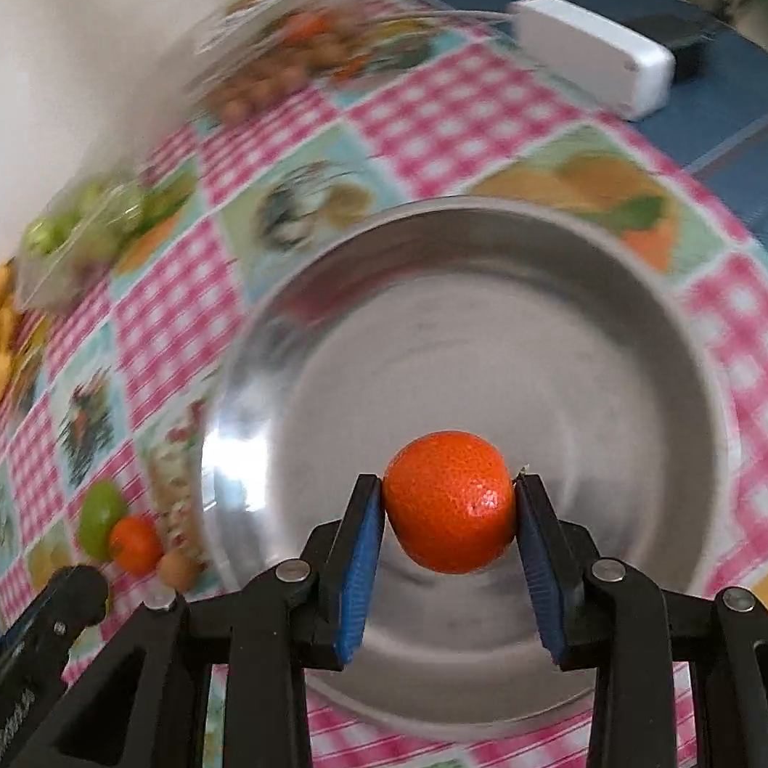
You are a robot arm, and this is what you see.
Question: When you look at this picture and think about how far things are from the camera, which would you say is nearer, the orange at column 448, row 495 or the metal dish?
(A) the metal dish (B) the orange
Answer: B

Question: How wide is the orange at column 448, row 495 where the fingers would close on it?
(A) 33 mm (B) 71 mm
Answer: A

